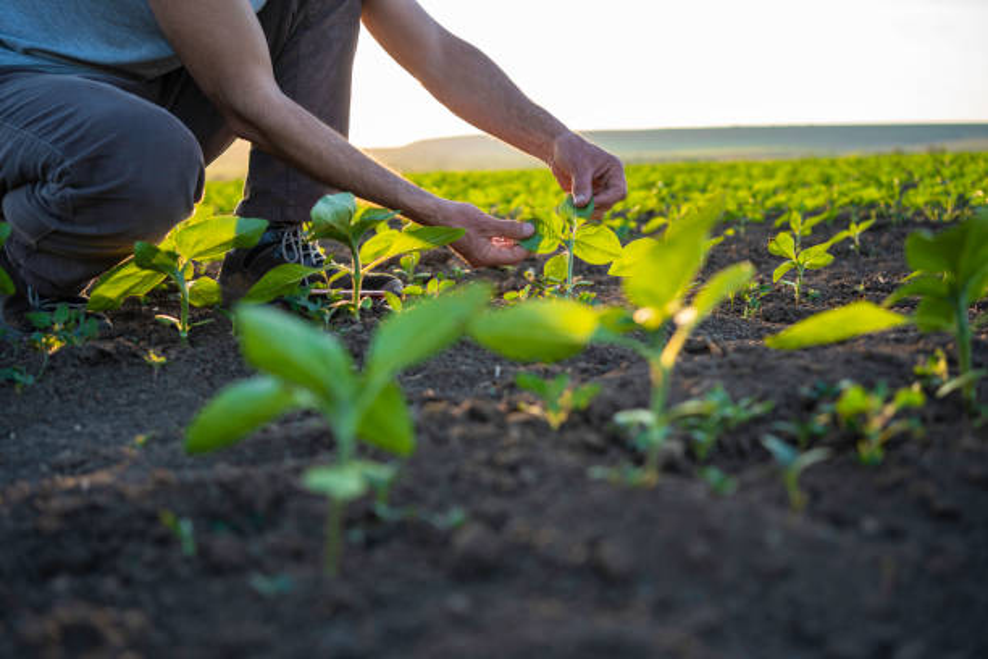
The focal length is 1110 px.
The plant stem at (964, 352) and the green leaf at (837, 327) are 0.12 meters apart.
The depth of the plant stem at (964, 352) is 0.87 meters.
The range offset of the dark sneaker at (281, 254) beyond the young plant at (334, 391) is 0.75 meters.
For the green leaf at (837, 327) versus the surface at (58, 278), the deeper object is the surface at (58, 278).
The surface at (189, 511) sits 0.79 meters from the camera.
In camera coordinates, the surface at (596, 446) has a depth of 0.83 meters.
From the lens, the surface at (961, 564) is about 0.72 meters away.
